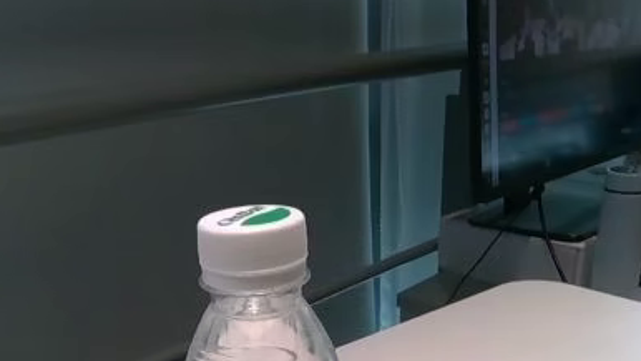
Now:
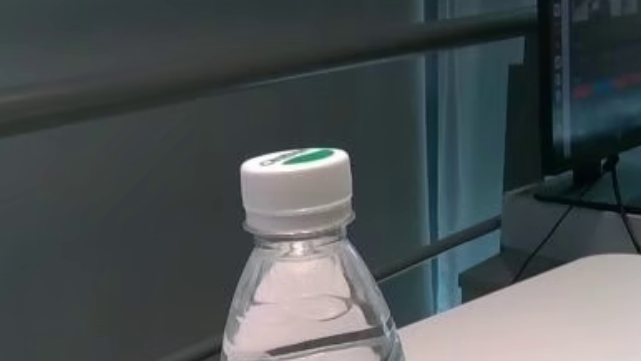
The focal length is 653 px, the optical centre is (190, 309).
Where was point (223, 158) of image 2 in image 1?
[171, 177]
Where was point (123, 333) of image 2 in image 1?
[70, 348]
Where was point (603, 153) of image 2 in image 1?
[531, 182]
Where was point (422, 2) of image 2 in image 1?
[366, 31]
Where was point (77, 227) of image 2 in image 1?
[24, 242]
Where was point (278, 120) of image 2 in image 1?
[226, 141]
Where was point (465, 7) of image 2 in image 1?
[407, 38]
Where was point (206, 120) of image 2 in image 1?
[155, 139]
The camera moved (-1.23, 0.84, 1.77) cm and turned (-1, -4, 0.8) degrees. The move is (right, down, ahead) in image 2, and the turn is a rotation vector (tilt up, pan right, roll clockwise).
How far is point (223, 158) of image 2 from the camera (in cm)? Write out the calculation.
In image 1: (171, 177)
Lens distortion: small
Corrected for the turn = (171, 177) rotated by (1, 4, -0.8) degrees = (215, 165)
Disparity in x = 215 - 223 = -8 px, too small to triangulate
Depth by eye ~ 111.3 cm
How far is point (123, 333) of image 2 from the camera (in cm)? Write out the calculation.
In image 1: (70, 348)
Lens distortion: small
Corrected for the turn = (70, 348) rotated by (1, 4, -0.8) degrees = (117, 338)
Disparity in x = 117 - 123 = -6 px, too small to triangulate
Depth by eye ~ 108.2 cm
